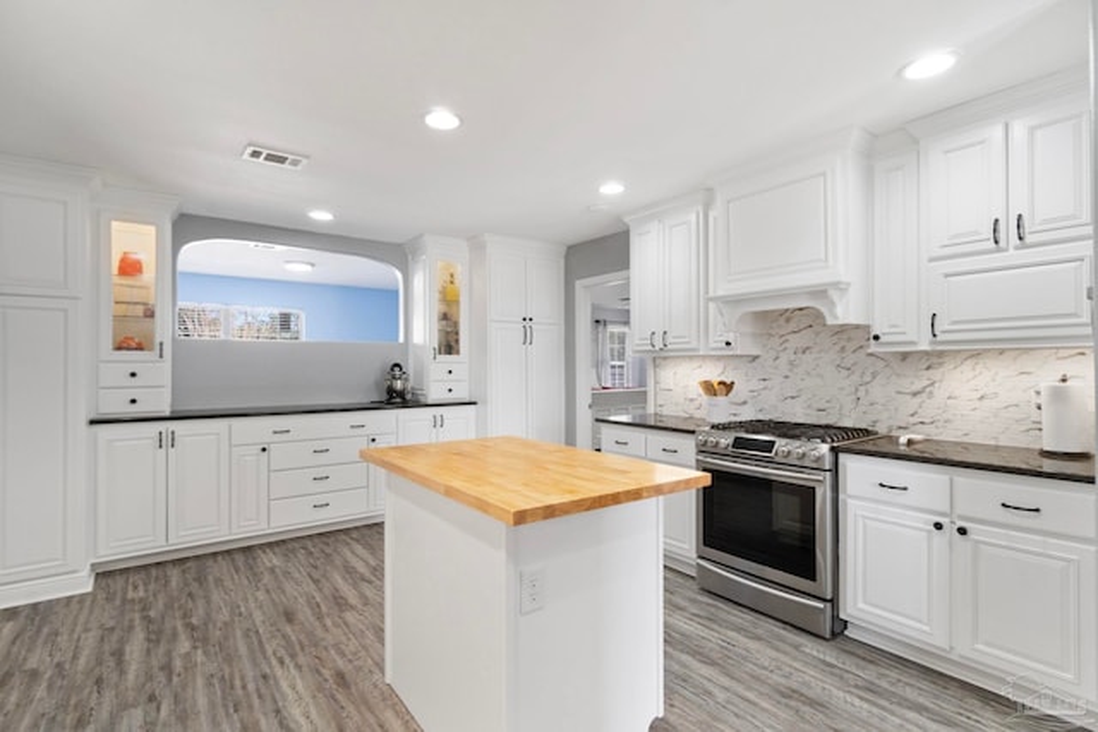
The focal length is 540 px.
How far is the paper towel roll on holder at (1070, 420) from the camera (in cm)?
224.2
